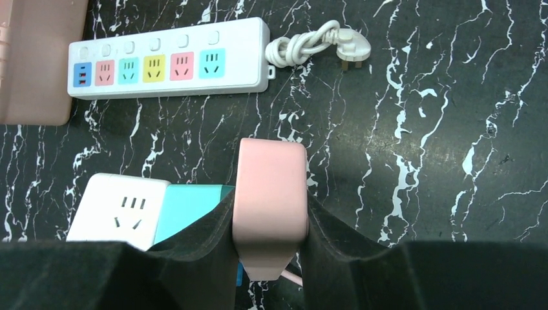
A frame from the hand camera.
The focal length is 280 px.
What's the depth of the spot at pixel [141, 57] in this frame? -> 35.9 centimetres
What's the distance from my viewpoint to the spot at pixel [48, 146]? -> 45.7 centimetres
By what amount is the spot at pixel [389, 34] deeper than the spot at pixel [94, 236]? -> 10.8 centimetres
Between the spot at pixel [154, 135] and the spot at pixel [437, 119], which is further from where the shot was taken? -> the spot at pixel [154, 135]
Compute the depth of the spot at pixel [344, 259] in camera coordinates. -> 5.9 centimetres
